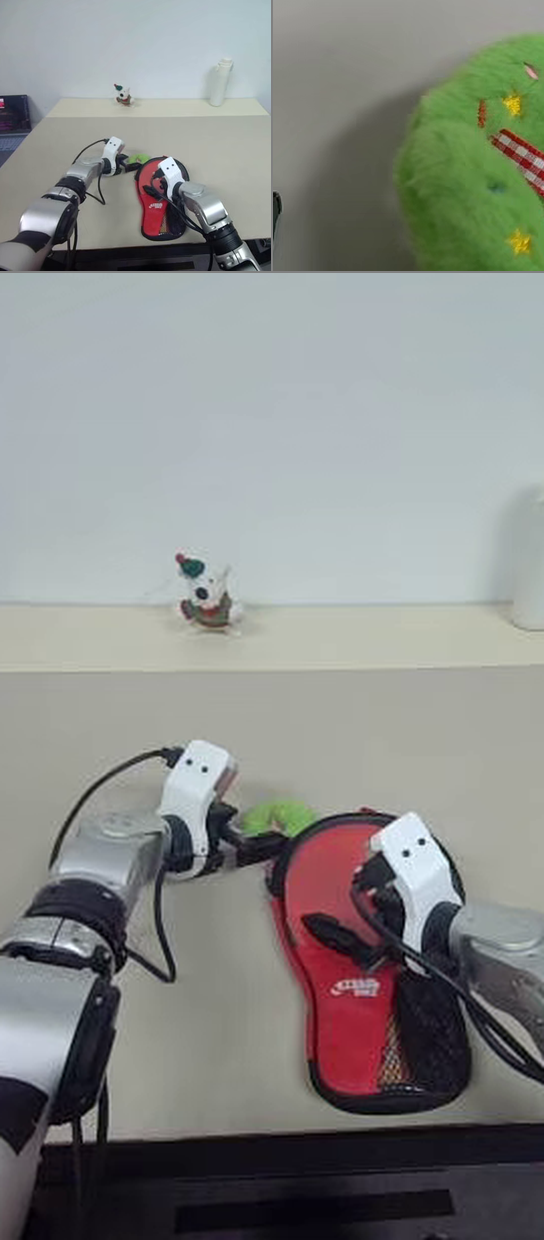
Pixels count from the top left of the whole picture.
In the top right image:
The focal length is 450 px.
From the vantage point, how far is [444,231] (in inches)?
3.20

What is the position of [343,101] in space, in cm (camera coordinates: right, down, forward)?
(-1.8, -0.9, 12.2)

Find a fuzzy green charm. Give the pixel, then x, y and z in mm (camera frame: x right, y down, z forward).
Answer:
(505,196), at (18, 11, 84)

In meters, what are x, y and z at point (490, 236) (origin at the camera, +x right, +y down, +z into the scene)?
(0.015, 0.018, 0.079)

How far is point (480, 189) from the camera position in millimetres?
83

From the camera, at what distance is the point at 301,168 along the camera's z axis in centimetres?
11.0

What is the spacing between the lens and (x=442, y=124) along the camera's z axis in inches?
3.60

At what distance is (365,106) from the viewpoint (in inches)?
4.83

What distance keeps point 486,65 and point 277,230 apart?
0.061 metres

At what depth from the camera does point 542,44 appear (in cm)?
11.2

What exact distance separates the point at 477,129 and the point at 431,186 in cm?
1.9

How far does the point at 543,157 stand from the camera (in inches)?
3.81

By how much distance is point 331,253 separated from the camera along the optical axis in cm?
10.0
